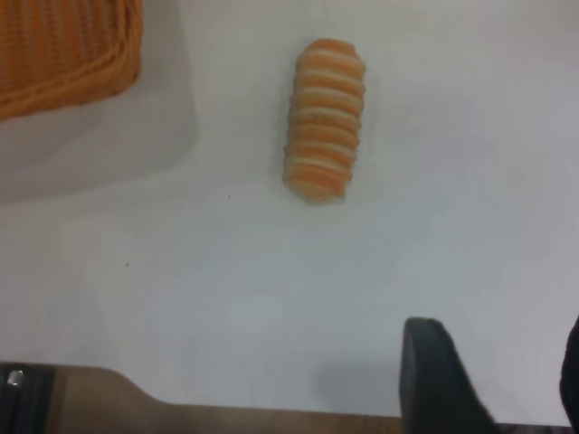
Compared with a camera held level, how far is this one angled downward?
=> 76 deg
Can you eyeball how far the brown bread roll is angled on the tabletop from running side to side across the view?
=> 84 deg
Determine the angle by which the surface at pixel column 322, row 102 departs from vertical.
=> 89 deg
